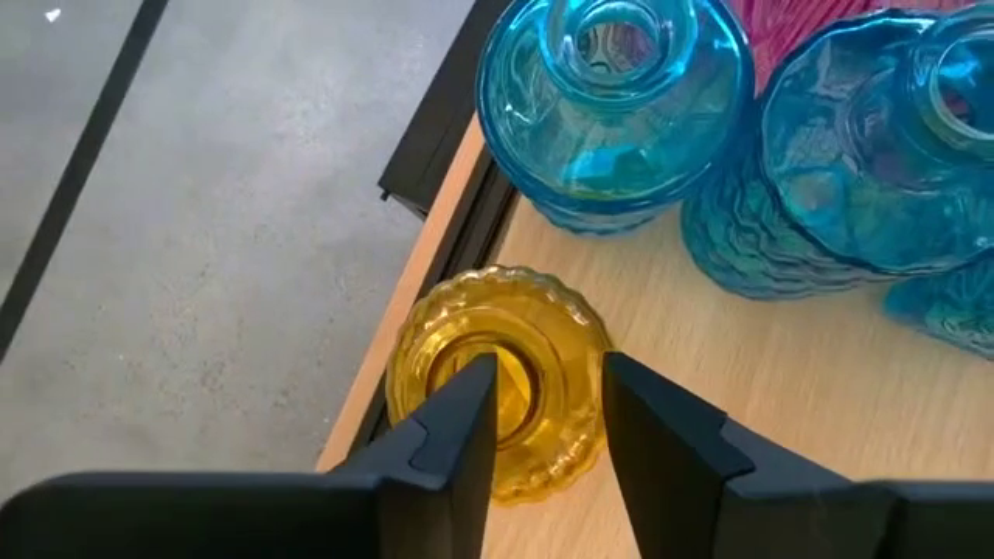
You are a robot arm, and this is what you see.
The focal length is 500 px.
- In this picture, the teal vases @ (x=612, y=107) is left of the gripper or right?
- Right
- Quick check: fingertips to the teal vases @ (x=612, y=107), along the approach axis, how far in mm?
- 22 mm
